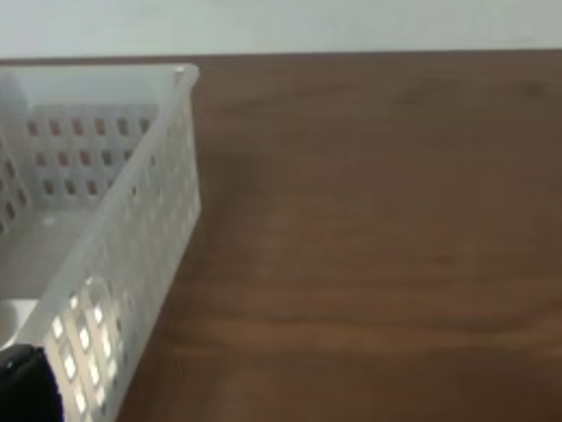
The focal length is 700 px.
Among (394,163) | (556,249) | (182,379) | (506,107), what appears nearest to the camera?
(182,379)

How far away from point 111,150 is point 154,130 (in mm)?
88

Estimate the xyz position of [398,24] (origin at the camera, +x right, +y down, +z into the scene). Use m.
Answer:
(0.103, -0.162, 0.593)

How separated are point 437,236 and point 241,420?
151 mm

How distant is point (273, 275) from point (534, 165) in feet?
0.619

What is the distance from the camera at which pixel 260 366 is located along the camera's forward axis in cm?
33.3

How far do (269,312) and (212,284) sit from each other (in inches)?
1.53

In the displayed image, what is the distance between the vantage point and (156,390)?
0.329 metres

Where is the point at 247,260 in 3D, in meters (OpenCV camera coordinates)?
(-0.017, 0.026, 0.395)

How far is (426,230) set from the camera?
1.306ft

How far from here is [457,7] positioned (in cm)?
57.6

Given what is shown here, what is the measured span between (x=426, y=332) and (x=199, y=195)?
165mm

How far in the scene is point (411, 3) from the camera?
58.0 cm

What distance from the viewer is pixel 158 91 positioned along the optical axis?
39.7 centimetres

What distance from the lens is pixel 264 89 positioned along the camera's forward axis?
1.868 ft

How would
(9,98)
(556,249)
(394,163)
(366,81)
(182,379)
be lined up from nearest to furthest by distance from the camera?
(182,379), (556,249), (9,98), (394,163), (366,81)

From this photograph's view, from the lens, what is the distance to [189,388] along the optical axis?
0.328m

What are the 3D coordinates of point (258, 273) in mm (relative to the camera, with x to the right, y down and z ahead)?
(-11, 33, 386)

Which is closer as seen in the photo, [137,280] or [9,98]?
[137,280]

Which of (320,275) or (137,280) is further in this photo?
(320,275)

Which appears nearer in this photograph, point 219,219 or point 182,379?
point 182,379

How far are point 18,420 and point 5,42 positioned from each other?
24.79 inches

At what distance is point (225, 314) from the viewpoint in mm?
362
